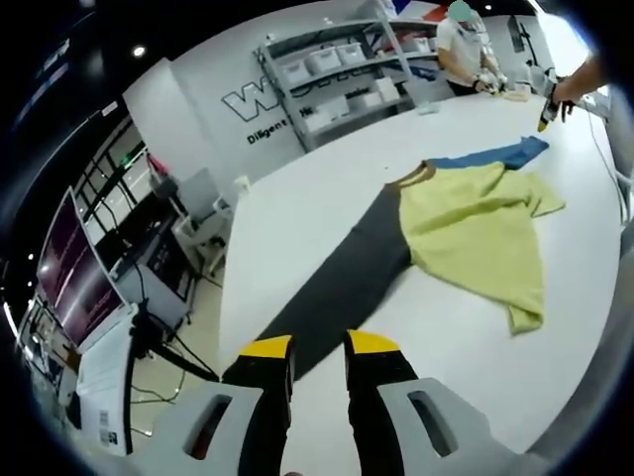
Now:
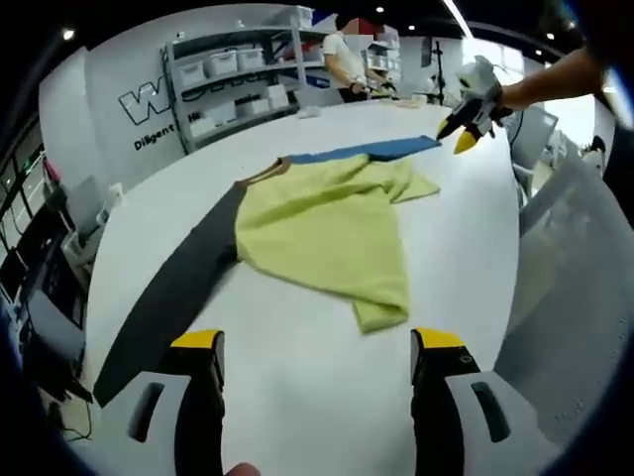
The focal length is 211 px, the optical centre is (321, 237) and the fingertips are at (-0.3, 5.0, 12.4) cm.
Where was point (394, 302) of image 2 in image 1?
[536, 310]
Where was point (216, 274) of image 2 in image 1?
[393, 275]
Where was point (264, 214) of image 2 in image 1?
[429, 221]
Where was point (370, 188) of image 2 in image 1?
[515, 202]
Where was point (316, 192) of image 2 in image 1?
[473, 203]
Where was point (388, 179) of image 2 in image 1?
[527, 194]
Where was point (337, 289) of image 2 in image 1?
[497, 296]
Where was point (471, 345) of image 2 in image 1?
out of view
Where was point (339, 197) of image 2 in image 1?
[490, 209]
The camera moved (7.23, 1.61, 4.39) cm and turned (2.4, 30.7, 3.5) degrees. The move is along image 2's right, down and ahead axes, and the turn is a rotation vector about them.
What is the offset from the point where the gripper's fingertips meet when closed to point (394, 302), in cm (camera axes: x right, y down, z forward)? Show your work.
In image 1: (536, 310)
Lens distortion: too large to triangulate
Depth by eye ≈ 17.7 cm
Right of the camera ≈ 6.7 cm
Down from the camera ≈ 5.8 cm
From the fingertips = (right, down, depth) − fingertips = (6.7, 5.8, 17.7) − (-0.3, 5.0, 12.4) = (7.0, 0.8, 5.3) cm
Between the fingers? no
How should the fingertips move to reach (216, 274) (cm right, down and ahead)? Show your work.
In image 1: (393, 275)
Lens distortion: too large to triangulate
Depth by eye ≈ 21.8 cm
Right of the camera ≈ -12.0 cm
Down from the camera ≈ 4.2 cm
From the fingertips = (right, down, depth) − fingertips = (-12.0, 4.2, 21.8) − (-0.3, 5.0, 12.4) = (-11.7, -0.8, 9.4) cm
Between the fingers? no
